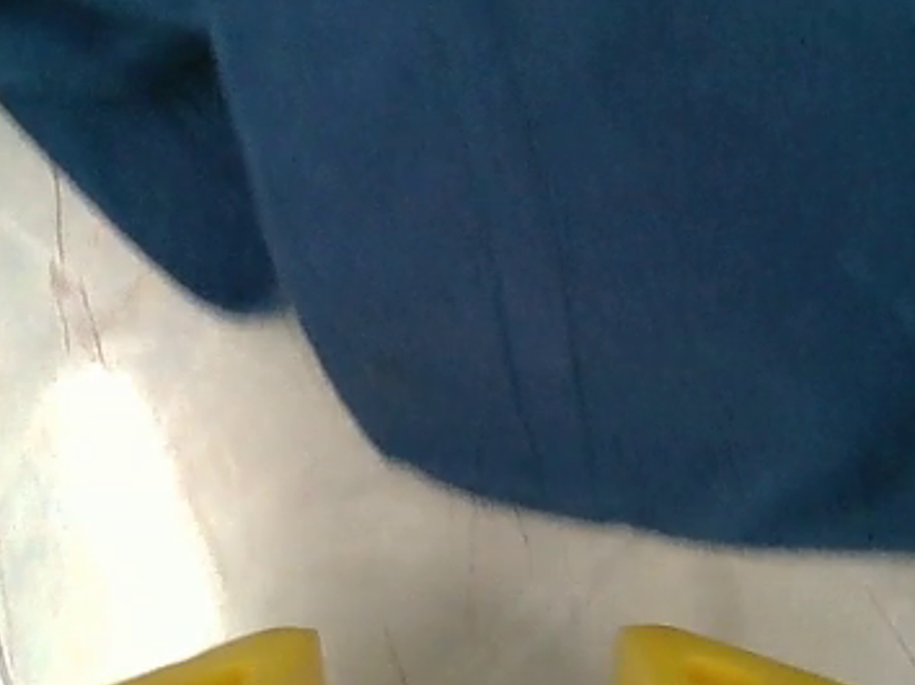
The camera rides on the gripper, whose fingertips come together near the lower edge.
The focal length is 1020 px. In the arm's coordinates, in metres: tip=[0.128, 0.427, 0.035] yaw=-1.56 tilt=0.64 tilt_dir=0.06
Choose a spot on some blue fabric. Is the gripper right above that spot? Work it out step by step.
Blue fabric: pixel (730, 94)
Going straight down, the gripper lands at: (473, 643)
Error right in the picture ≈ 0.028 m
Error up in the picture ≈ 0.058 m
Picture right, in the arm's axes = (cos(yaw), sin(yaw)) = (cos(-1.56), sin(-1.56)) = (0.011, -1.000)
Picture up, in the arm's axes = (-sin(yaw), cos(yaw)) = (1.000, 0.011)
Move = error right · picture right + error up · picture up = 0.028 · (0.011, -1.000) + 0.058 · (1.000, 0.011) = (0.058, -0.027) m
New position = tip + move = (0.128, 0.427) + (0.058, -0.027) = (0.186, 0.400) m
Distance to move = √(0.058² + (-0.027)²) = 0.064 m
Lined up (within 0.02 m)? 0.064 ≥ 0.02, so no
